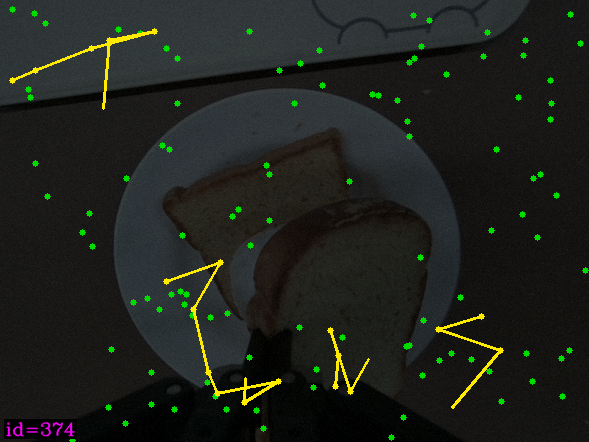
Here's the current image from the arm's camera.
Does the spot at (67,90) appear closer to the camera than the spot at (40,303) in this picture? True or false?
true
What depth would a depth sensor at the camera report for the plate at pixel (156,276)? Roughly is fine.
238 mm.
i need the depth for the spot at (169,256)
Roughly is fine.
Somewhere near 237 mm.
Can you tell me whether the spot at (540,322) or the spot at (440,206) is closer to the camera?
It looks like the spot at (440,206) is nearer.
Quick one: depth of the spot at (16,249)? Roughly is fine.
Roughly 267 mm from the viewpoint.
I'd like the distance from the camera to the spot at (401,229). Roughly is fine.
I'd estimate 173 mm.
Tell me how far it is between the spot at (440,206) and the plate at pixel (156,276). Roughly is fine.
189 mm
